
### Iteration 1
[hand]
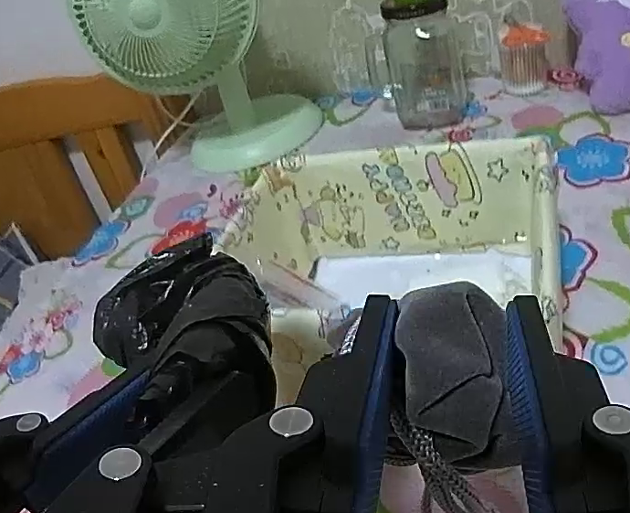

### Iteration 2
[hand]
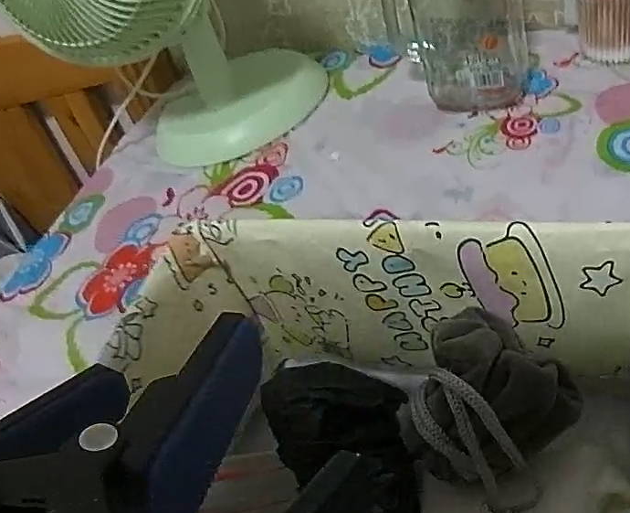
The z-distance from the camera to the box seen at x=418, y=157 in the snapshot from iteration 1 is 367 millimetres.
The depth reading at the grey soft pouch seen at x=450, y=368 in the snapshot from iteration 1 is 109 millimetres.
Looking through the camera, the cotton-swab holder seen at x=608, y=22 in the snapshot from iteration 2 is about 363 millimetres away.
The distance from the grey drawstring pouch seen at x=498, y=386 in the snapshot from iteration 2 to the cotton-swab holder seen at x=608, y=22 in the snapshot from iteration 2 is 341 millimetres.
